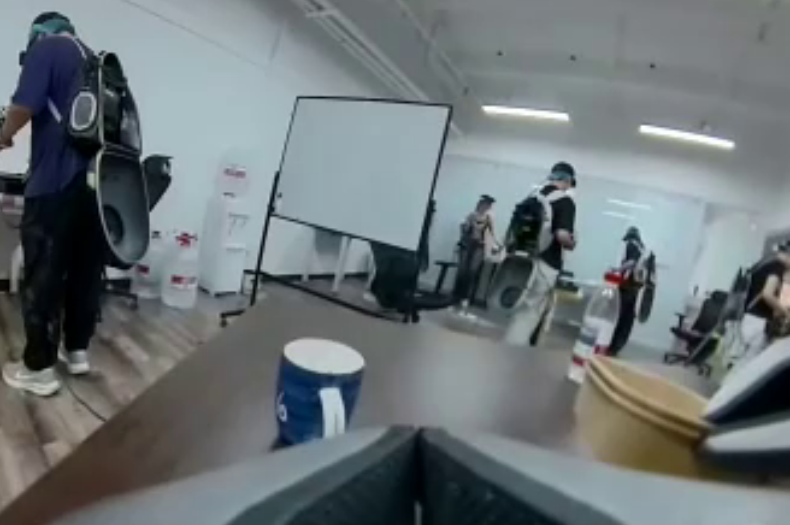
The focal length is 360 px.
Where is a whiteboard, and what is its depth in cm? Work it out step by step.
Location: (360, 162)
Endpoints: (342, 233), (375, 102)
Span in the image = sqrt((375 - 342)^2 + (233 - 102)^2) = 135 px
True span ≈ 92.0 cm
Distance = focal length * true span / span in the image = 360 * 92.0 / 135 = 245.3 cm
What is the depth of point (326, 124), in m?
2.51
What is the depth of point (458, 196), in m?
6.14
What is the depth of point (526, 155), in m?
5.85
